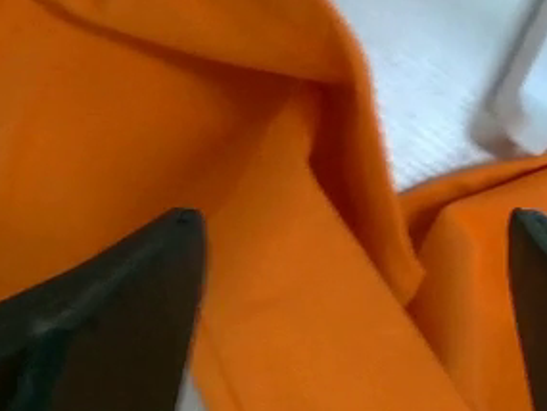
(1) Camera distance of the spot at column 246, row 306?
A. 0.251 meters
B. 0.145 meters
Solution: A
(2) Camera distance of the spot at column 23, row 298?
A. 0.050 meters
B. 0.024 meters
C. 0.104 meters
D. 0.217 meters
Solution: C
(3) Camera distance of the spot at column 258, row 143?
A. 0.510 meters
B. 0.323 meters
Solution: B
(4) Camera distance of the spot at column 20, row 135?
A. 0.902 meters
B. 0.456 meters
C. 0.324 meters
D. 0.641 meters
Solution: C
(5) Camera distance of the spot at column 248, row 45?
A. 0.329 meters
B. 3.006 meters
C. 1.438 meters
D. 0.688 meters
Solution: A
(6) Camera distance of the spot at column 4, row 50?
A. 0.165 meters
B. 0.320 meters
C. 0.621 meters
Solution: B
